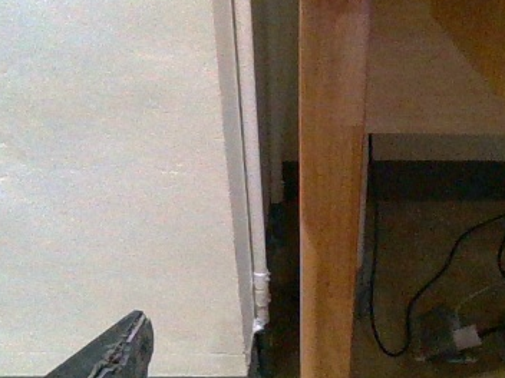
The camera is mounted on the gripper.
Q: What's the fingertip-to-target distance if the target is the desk leg near x=333, y=267?
A: 28.4 centimeters
